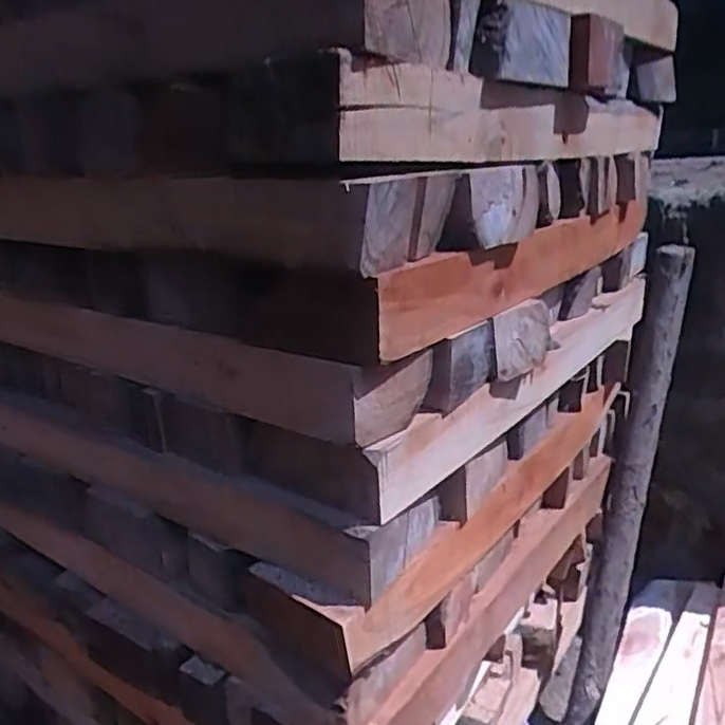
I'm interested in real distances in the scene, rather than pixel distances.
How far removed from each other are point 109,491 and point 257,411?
1.257ft

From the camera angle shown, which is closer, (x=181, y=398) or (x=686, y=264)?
(x=181, y=398)

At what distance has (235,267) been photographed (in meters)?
0.750

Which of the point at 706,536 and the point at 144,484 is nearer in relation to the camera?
the point at 144,484

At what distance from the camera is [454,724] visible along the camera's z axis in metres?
1.187

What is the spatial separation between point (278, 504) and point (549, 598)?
100.8 cm

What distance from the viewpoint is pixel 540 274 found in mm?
1027

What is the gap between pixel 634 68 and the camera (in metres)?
1.353

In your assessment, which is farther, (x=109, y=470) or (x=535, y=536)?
(x=535, y=536)

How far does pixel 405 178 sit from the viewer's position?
674 mm

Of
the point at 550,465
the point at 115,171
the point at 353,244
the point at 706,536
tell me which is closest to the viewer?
the point at 353,244

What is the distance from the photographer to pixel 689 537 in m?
1.825

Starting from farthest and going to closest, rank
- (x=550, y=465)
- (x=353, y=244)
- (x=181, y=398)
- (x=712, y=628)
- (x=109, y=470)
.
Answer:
(x=712, y=628), (x=550, y=465), (x=109, y=470), (x=181, y=398), (x=353, y=244)

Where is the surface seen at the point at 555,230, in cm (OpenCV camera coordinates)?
(30.4, -20.7, 105.4)

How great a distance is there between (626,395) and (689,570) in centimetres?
57.5

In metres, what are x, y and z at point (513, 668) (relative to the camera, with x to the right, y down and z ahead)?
(0.311, 0.632, 1.383)

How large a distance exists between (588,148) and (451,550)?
2.284 feet

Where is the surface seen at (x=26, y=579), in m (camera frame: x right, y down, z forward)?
(-0.602, 0.390, 1.202)

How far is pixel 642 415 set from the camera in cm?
156.9

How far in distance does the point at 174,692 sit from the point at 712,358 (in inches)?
55.61

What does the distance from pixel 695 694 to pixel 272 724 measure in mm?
903

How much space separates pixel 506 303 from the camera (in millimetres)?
930

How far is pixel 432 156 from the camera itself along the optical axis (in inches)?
29.42
